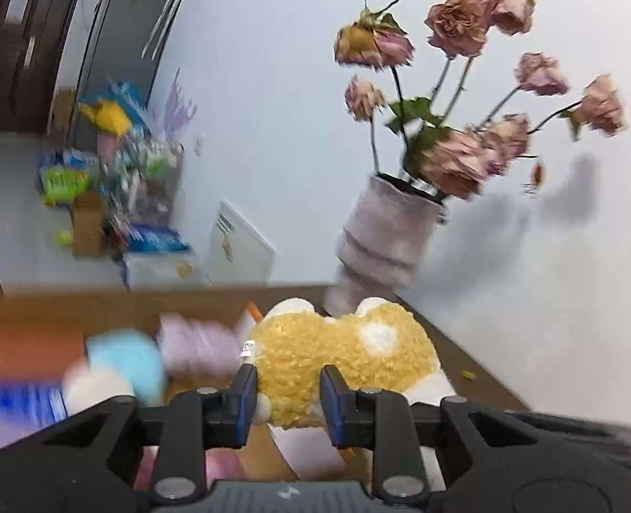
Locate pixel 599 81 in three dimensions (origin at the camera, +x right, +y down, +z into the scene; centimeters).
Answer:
(38.0, -23.7, 37.7)

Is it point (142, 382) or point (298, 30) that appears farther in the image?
point (298, 30)

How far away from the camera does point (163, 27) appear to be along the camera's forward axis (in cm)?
228.3

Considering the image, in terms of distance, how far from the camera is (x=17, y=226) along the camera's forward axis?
1810mm

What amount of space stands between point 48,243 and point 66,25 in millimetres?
2921

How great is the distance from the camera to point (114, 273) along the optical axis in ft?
5.830

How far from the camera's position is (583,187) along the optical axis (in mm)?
535

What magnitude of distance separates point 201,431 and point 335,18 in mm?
1217

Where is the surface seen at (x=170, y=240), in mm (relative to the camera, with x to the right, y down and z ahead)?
(-683, -82, 1756)

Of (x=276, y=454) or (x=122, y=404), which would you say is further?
(x=276, y=454)

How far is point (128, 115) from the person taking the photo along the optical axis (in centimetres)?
209.8

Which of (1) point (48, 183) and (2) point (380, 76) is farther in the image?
(1) point (48, 183)

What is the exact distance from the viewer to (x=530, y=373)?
23.61 inches

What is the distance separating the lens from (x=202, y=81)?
5.757 feet

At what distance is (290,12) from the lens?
1202mm

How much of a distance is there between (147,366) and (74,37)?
4390 mm

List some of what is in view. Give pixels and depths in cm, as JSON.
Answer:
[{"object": "light blue plush", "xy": [130, 357], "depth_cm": 34.5}]

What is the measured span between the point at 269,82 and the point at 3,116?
3708 millimetres
